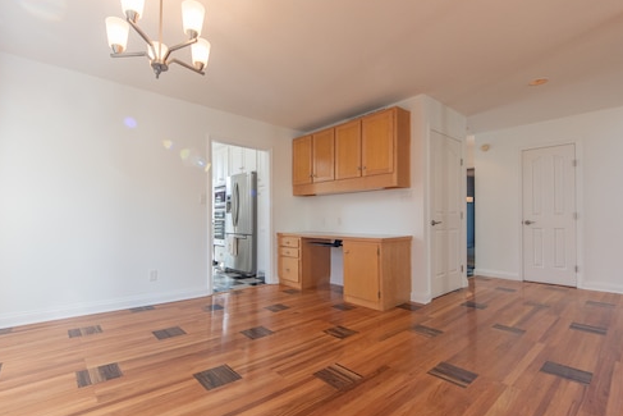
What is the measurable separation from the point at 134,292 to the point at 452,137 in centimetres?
445

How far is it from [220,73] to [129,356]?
8.72ft

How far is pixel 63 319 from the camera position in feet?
9.32

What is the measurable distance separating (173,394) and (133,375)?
40 centimetres

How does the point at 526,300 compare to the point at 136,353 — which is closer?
the point at 136,353

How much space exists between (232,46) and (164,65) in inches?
38.8

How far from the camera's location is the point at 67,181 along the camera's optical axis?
2.96 metres

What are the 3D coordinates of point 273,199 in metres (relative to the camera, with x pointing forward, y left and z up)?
(4.74, 0.62, 0.13)

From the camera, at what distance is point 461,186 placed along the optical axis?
456cm

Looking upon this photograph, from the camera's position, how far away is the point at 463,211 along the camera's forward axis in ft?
15.2

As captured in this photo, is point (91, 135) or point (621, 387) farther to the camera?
point (91, 135)

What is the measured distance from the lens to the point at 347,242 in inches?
149

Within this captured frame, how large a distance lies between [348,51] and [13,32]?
108 inches

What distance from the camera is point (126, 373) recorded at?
75.5 inches

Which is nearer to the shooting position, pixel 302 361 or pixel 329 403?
pixel 329 403

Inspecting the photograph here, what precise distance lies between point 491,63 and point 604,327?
2670mm

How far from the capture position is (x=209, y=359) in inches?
85.0

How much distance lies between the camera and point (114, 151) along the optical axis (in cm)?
326

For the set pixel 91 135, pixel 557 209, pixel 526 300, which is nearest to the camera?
pixel 91 135

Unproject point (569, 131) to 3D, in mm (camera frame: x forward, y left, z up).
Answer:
(4780, -3734, 1108)

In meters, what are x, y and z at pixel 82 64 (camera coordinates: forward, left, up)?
(2.88, 2.23, 1.38)

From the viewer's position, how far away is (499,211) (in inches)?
213

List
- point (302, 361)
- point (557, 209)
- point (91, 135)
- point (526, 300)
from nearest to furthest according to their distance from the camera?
point (302, 361)
point (91, 135)
point (526, 300)
point (557, 209)
